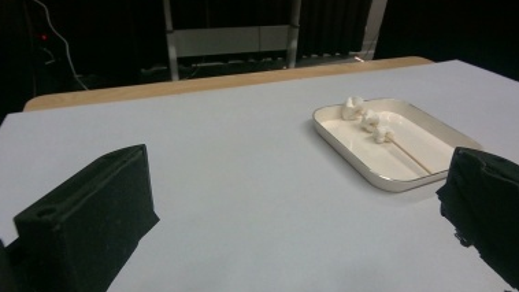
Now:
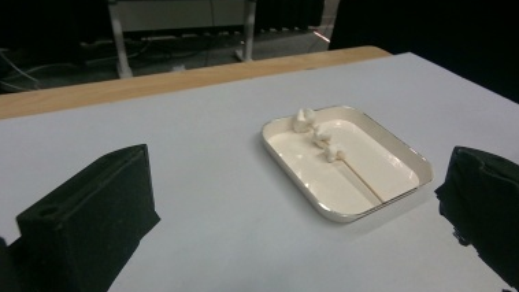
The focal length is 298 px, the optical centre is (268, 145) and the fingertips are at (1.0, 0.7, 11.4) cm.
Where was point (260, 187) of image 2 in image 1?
[313, 160]
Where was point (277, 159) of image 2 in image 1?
[328, 139]
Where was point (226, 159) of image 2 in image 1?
[280, 138]
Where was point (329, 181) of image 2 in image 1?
[378, 159]
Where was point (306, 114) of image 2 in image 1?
[354, 101]
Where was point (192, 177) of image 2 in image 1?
[249, 151]
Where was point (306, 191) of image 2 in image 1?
[357, 163]
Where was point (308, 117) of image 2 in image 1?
[357, 103]
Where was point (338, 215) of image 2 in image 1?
[390, 182]
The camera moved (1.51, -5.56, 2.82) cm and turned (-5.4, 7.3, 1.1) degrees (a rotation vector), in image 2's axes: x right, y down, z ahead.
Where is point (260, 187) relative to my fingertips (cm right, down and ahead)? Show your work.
Match in image 1: (313, 160)
Lens distortion: small
Without the rotation = (313, 160) rotated by (5.4, -7.3, -1.1) degrees = (275, 131)
Shift in y = 131 − 187 = -56 px
Pixels from centre = 131 − 145 = -14 px
Depth = (focal length × move down − pixels from centre × move ahead) / shift = (298 × (-5.56) − (-14) × 2.82) / (-56) = (-1656.88 − (-39.48)) / (-56) = -1617.4 / (-56) = 28.9 cm
Right of the camera = (x − centre x) × depth / focal length = (260 − 268) × 28.9 / 298 = -0.8 cm
Down from the camera = (y − centre y) × depth / focal length = (187 − 145) × 28.9 / 298 = 4.1 cm
Offset = (right, down, depth) − fingertips = (-0.8, 4.1, 28.9) − (1.0, 0.7, 11.4) = (-1.8, 3.4, 17.5) cm
Would the fingertips close on that exact spot? no
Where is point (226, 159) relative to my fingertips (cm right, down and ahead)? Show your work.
Match in image 1: (280, 138)
Lens distortion: small
Without the rotation = (280, 138) rotated by (5.4, -7.3, -1.1) degrees = (241, 110)
Shift in y = 110 − 159 = -49 px
Pixels from centre = 110 − 145 = -35 px
Depth = (focal length × move down − pixels from centre × move ahead) / shift = (298 × (-5.56) − (-35) × 2.82) / (-49) = (-1656.88 − (-98.7)) / (-49) = -1558.18 / (-49) = 31.8 cm
Right of the camera = (x − centre x) × depth / focal length = (226 − 268) × 31.8 / 298 = -4.5 cm
Down from the camera = (y − centre y) × depth / focal length = (159 − 145) × 31.8 / 298 = 1.5 cm
Offset = (right, down, depth) − fingertips = (-4.5, 1.5, 31.8) − (1.0, 0.7, 11.4) = (-5.5, 0.8, 20.4) cm
Would the fingertips close on that exact spot? no
